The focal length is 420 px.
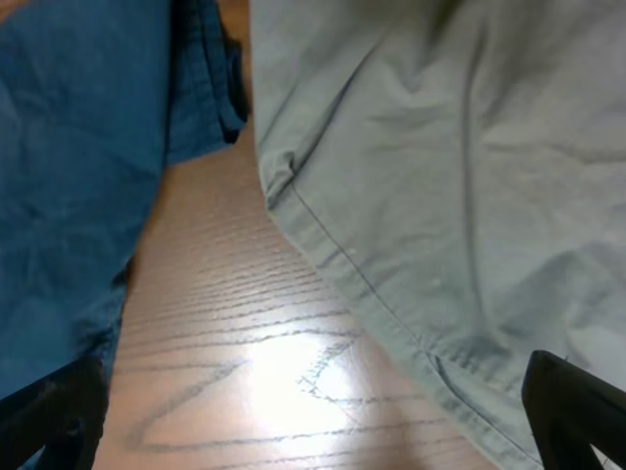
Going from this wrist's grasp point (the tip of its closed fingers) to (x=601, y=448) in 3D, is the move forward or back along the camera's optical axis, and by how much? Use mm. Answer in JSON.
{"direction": "back", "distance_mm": 25}

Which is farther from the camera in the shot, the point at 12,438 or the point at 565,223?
the point at 565,223

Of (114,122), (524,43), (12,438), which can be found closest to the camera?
(12,438)

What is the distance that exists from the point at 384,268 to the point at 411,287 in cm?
2.0

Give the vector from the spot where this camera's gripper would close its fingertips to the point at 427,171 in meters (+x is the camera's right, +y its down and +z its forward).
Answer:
(0.066, -0.071, 0.150)

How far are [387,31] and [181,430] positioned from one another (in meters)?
0.301

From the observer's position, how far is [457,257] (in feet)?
0.808

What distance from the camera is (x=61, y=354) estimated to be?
30.3cm

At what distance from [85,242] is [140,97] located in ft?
0.340

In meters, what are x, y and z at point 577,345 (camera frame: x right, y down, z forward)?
(0.153, 0.064, 0.244)

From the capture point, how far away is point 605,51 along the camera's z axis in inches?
8.62

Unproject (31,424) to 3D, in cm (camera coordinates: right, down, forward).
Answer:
(-4.9, 3.3, 7.3)

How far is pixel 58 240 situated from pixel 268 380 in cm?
17.2

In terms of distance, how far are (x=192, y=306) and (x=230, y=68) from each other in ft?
0.518

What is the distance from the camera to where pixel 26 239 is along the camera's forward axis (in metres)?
0.285

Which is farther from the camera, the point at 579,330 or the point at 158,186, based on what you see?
the point at 158,186

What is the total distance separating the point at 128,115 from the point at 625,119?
0.938 feet

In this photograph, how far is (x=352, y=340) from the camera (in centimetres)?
28.9

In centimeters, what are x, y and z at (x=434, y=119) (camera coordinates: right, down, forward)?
(6.9, -6.6, 24.0)

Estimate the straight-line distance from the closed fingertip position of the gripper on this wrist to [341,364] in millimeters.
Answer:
206

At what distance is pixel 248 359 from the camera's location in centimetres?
29.6

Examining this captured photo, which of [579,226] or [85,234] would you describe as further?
[85,234]

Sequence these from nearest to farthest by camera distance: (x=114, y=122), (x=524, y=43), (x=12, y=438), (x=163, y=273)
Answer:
(x=12, y=438)
(x=524, y=43)
(x=114, y=122)
(x=163, y=273)

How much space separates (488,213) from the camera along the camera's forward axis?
0.242 metres

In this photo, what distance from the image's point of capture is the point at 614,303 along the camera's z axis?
0.789 ft

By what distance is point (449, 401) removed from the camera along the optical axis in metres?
0.264

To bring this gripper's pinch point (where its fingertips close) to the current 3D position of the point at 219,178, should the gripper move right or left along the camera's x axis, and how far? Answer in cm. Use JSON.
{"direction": "left", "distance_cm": 6.0}
